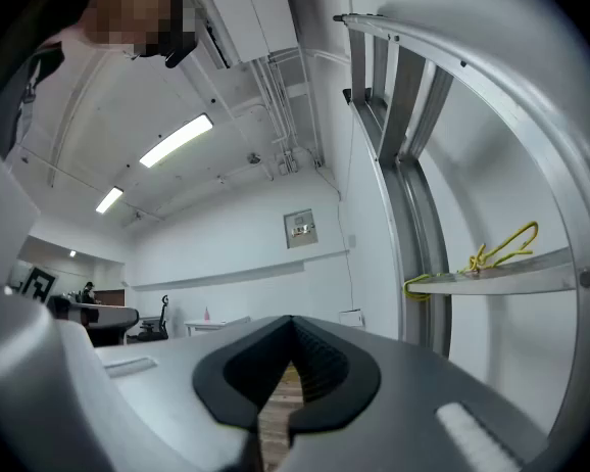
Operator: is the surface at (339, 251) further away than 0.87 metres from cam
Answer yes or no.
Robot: Yes.
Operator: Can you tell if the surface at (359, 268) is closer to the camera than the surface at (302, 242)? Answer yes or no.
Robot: Yes.
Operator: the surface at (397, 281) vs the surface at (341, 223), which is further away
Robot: surface at (341, 223)
